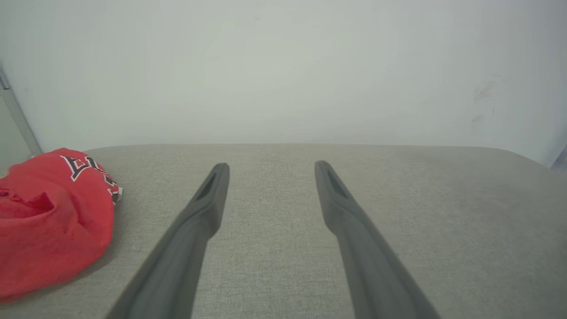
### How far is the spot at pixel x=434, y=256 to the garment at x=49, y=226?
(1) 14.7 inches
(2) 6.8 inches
1

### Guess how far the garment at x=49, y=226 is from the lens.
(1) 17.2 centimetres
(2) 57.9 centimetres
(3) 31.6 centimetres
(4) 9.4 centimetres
1

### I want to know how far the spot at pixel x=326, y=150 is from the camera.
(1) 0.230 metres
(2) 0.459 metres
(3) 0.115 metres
2

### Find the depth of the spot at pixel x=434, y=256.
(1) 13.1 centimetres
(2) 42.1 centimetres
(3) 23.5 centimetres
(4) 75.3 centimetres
3

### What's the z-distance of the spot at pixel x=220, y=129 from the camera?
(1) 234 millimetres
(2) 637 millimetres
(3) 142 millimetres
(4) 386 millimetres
2

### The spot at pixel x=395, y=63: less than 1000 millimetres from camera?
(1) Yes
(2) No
1

